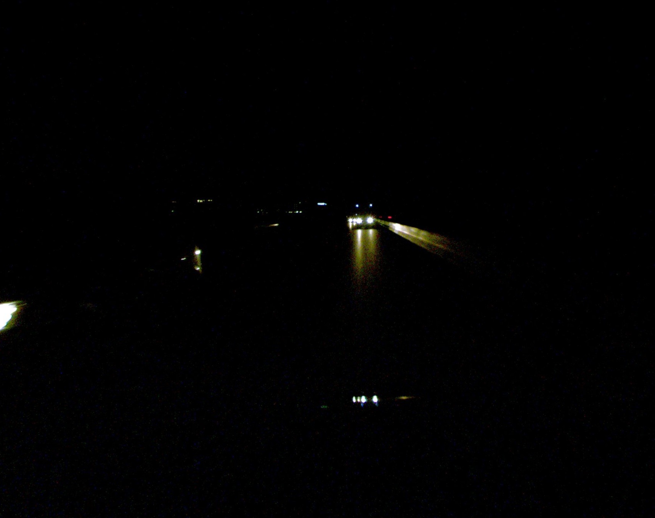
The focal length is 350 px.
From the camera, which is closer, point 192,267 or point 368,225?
point 192,267

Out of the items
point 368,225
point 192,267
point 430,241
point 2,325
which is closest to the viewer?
point 2,325

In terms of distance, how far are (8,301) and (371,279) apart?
6763 mm

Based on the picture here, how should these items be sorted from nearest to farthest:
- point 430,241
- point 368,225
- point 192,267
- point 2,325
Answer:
1. point 2,325
2. point 192,267
3. point 430,241
4. point 368,225

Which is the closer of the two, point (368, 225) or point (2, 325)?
point (2, 325)

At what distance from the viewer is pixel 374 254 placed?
1455 centimetres

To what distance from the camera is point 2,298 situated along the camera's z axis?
4114 mm

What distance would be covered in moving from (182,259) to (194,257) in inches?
16.0

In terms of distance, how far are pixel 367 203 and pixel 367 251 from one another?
31.4 meters

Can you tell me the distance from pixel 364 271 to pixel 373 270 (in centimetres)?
32

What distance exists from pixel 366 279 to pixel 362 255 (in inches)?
210

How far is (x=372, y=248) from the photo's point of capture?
17049 mm

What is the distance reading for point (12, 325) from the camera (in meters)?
3.84

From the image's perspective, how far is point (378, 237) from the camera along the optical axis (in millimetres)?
24574

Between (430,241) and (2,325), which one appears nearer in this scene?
(2,325)

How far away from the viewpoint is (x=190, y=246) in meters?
6.84

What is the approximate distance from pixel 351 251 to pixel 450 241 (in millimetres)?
6216

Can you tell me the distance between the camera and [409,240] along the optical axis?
805 inches

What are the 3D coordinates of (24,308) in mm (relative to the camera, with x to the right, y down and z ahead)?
(-3014, 477, 3940)

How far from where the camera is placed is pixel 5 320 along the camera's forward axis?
148 inches

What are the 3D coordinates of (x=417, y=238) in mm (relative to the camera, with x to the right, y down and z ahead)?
(4909, -1080, 18333)

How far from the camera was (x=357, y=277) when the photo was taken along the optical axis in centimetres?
953

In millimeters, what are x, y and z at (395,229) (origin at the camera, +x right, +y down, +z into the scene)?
(6523, -2813, 32499)
